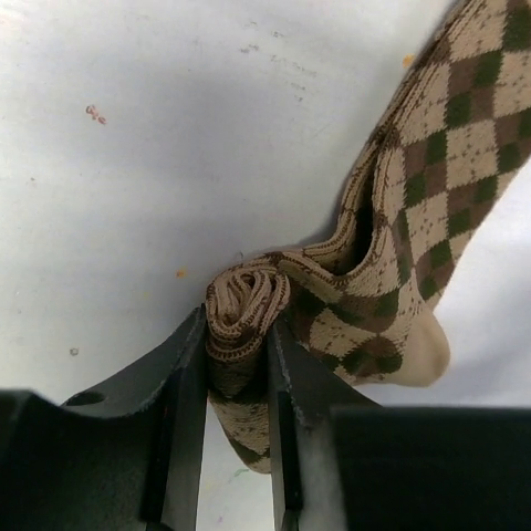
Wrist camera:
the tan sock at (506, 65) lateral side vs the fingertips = right
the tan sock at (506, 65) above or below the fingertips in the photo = above
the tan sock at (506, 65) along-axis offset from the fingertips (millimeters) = 79
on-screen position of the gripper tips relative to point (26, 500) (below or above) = above
